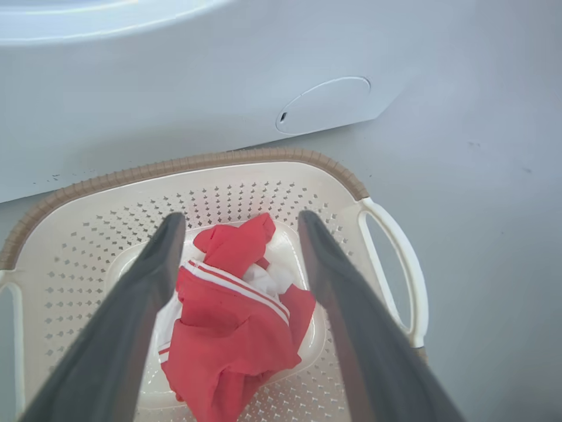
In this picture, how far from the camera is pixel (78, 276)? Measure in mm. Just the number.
275
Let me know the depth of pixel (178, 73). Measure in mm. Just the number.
220
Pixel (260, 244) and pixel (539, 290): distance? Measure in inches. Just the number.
16.0
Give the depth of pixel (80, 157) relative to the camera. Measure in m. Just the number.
0.282
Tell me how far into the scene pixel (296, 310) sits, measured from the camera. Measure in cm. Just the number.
34.6
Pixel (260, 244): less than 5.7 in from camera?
no
